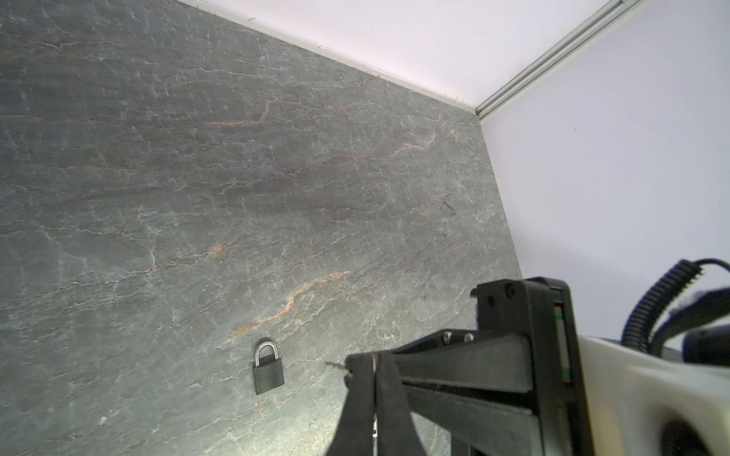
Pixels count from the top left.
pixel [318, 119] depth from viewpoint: 0.46 metres
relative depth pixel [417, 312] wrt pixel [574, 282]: -0.15 metres
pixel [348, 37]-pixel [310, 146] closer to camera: pixel [310, 146]
